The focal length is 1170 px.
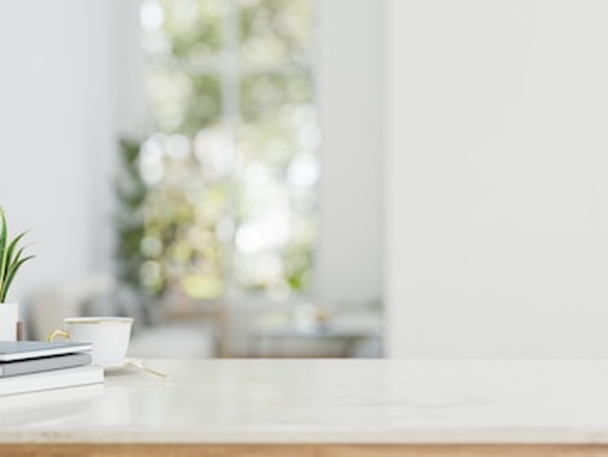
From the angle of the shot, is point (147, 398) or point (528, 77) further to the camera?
point (528, 77)

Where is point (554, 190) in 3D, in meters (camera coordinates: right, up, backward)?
(0.64, 0.10, -2.95)

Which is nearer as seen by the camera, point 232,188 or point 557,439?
point 557,439

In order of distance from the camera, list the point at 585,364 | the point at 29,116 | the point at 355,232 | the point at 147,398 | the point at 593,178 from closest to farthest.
the point at 147,398 < the point at 585,364 < the point at 593,178 < the point at 29,116 < the point at 355,232

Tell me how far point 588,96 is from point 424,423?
1.81 metres

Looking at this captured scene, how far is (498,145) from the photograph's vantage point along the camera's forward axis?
297cm

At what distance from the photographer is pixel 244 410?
4.69ft

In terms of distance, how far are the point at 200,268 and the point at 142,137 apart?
3.36 feet

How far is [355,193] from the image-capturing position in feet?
27.1

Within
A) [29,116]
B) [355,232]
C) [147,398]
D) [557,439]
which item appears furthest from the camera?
[355,232]

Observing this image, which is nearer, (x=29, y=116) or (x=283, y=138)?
(x=29, y=116)

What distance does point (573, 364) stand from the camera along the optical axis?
6.26ft

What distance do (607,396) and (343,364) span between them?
21.1 inches

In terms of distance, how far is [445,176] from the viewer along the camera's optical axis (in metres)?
2.98

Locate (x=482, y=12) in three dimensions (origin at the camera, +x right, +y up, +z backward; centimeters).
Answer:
(46, 55, -297)

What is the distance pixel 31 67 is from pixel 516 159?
3.96 m

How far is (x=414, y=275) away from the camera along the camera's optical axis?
3.00 m

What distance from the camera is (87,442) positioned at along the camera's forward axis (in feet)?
4.38

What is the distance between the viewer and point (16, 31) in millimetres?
6022

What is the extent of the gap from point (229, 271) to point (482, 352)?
555 cm

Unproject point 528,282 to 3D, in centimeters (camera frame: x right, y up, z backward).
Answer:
(58, -14, -297)

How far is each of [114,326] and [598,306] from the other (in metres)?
1.56

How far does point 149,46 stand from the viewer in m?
8.46
